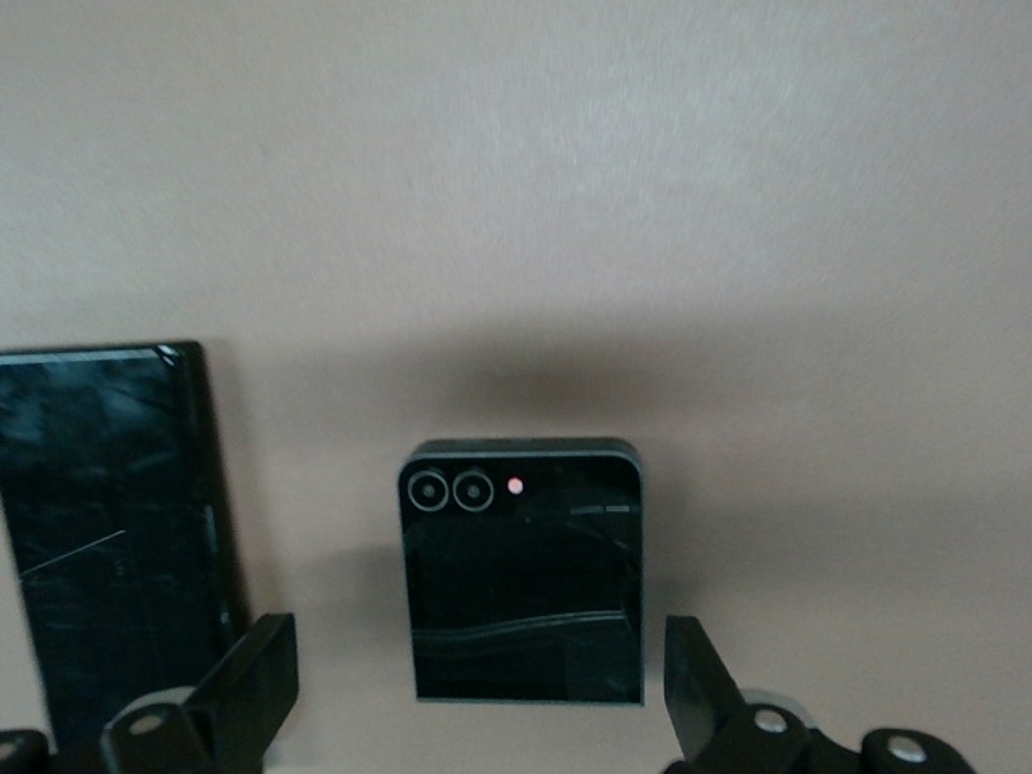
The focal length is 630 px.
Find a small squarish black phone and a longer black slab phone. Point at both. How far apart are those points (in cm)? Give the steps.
Small squarish black phone: at (521, 531), depth ~ 18.1 cm
Longer black slab phone: at (113, 492), depth ~ 19.3 cm
Gap in the image plane ~ 12.8 cm
Depth gap = 19.3 - 18.1 = 1.2 cm
Distance = sqrt(gap in the image plane**2 + depth gap**2) = sqrt(12.8**2 + 1.2**2) = 12.9 cm
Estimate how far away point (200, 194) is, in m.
0.181
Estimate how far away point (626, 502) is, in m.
0.176
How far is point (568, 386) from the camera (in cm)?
18.4
